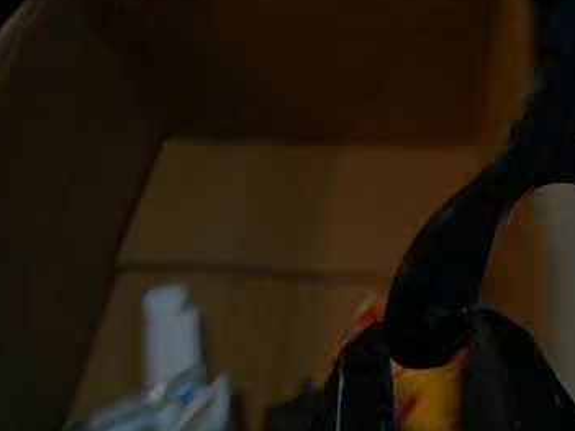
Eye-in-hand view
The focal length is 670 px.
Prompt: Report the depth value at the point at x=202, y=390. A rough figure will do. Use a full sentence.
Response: The camera depth at the point at x=202, y=390 is 41 centimeters.

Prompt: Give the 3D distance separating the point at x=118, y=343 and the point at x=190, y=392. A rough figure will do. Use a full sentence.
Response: The point at x=118, y=343 and the point at x=190, y=392 sit about 8 centimeters from each other.

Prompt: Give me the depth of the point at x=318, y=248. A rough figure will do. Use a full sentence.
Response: The distance between the lens and the point at x=318, y=248 is 49 centimeters.

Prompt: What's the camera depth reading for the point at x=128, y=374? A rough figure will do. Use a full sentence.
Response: The point at x=128, y=374 appears at a camera distance of 45 centimeters.

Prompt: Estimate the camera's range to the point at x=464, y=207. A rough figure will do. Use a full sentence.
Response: Judging by eye, the point at x=464, y=207 is 11 centimeters from the camera.

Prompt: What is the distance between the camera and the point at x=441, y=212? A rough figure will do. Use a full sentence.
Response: Relative to the camera, the point at x=441, y=212 sits at a depth of 11 centimeters.

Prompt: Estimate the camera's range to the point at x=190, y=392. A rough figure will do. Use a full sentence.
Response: The z-distance from the camera to the point at x=190, y=392 is 40 centimeters.

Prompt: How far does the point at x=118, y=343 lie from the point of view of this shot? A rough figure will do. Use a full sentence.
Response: The distance between the lens and the point at x=118, y=343 is 46 centimeters.

